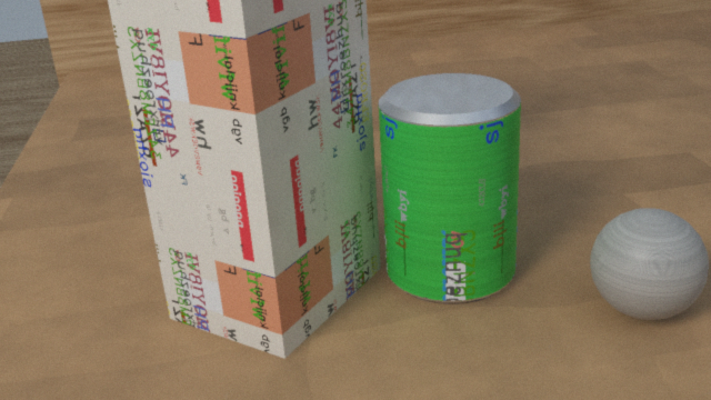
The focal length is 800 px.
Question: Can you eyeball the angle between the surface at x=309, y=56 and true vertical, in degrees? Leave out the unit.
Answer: 0

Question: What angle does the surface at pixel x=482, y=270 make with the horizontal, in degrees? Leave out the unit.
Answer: 90

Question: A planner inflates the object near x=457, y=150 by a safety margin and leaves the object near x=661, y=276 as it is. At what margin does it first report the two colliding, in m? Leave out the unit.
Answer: 0.04

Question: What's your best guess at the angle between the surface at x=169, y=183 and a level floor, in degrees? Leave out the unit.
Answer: 90

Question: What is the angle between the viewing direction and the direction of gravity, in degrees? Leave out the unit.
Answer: 64

